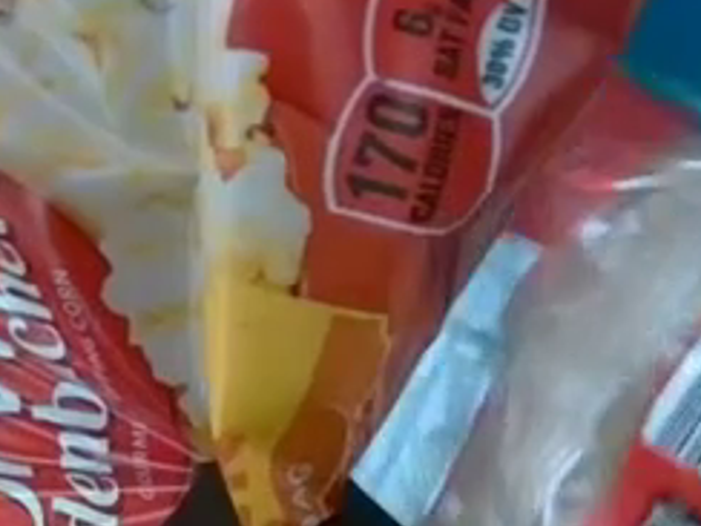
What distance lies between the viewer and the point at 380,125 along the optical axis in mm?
89

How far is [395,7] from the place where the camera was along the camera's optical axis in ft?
0.29

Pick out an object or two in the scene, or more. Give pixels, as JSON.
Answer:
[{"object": "bag", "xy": [64, 343]}]

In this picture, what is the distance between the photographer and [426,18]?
88 millimetres

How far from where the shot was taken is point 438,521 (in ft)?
0.75

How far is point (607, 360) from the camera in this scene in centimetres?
21.9

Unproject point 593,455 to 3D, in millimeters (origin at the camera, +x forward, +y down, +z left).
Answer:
(216, 42, -51)

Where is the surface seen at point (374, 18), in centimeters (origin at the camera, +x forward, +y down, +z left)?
(8.7, -2.1, -0.2)

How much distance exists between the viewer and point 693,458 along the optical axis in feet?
0.68

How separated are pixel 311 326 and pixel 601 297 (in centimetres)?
14.6

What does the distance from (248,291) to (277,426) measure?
0.044ft

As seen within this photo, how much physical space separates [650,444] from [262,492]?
0.14 metres

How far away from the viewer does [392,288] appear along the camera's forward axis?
9.2cm

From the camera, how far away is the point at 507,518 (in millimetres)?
222

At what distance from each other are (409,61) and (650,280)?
0.480 feet
